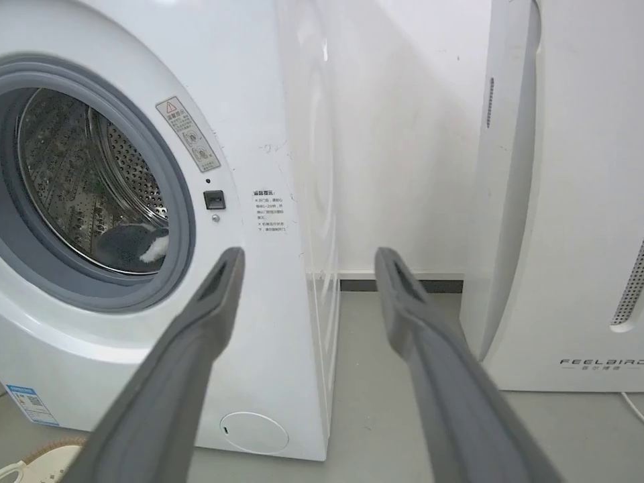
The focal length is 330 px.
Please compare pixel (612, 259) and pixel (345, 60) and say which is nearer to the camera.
pixel (612, 259)
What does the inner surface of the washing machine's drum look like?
It is shiny metal dotted with many small holes.
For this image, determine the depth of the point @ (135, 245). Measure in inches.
22.4
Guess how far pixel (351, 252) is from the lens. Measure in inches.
37.9
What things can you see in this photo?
A white front-loading washing machine with some fabric inside, a white appliance on the right, a white wall, a grey floor, part of a round cream item and two grey gripper fingers.
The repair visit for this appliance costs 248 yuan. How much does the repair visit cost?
248 yuan
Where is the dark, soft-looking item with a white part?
It is inside the drum of the washing machine.
